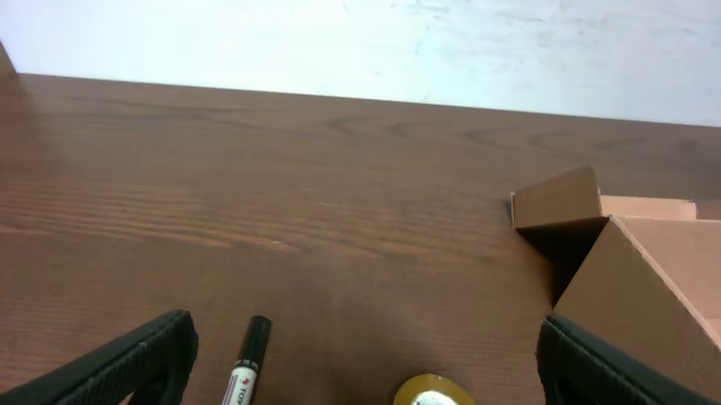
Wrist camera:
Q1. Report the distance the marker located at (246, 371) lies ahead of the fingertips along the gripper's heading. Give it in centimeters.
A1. 9 cm

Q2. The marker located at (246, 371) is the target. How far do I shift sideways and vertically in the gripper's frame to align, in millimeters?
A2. Left 72 mm and down 121 mm

